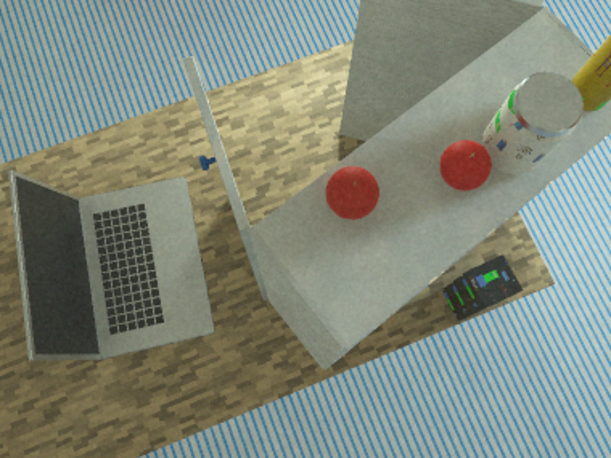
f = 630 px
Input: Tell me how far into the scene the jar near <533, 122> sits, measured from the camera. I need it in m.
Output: 0.66 metres
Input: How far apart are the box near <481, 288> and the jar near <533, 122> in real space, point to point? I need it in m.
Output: 0.53 metres
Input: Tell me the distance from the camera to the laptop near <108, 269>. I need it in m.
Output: 1.32 metres
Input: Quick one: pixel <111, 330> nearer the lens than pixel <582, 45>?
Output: Nope
